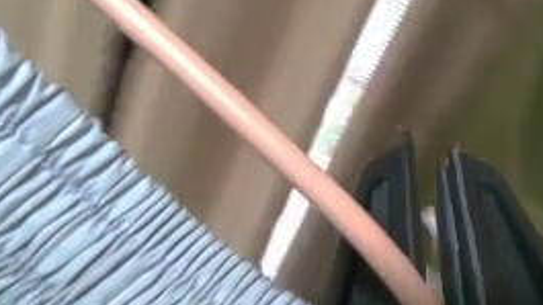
what is distance of the spot at <189, 158> to the camera
Answer in m.
0.875 metres
distance the spot at <189, 158> and the spot at <27, 5>
Answer in m.
0.278 metres
Distance of the spot at <27, 5> from the lens (m)?
0.903 metres
Where along the depth axis is the spot at <171, 134>, counting from the camera (m)?
0.876 metres
Report the point-to-point distance between the spot at <171, 134> and the spot at <58, 7>. Answer in m.
0.208 metres
